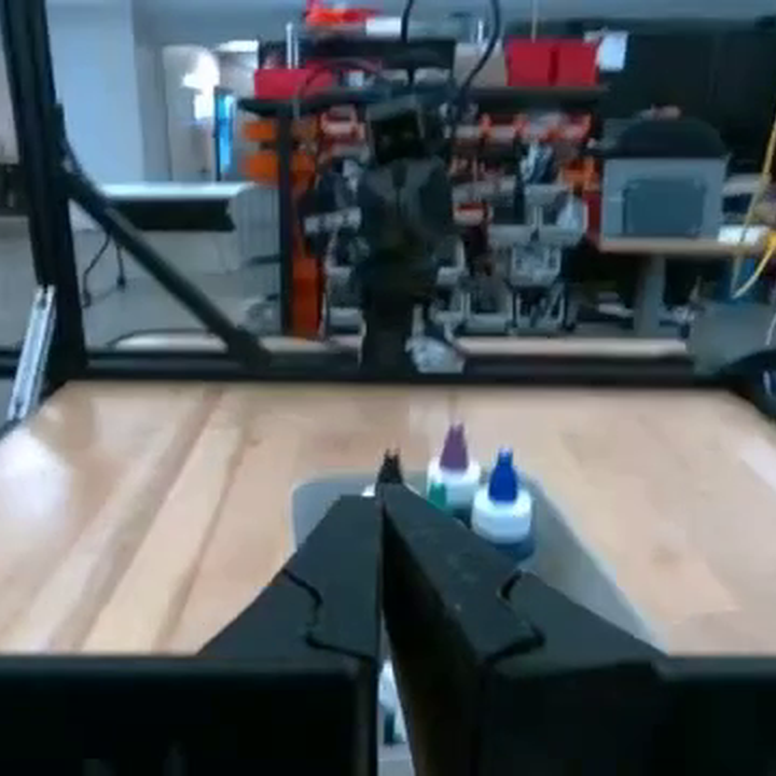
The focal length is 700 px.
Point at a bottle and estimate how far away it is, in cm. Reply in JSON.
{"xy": [505, 499], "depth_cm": 32.8}
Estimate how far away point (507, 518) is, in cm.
32.5
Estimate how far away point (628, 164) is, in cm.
211.7
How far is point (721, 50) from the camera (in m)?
4.092
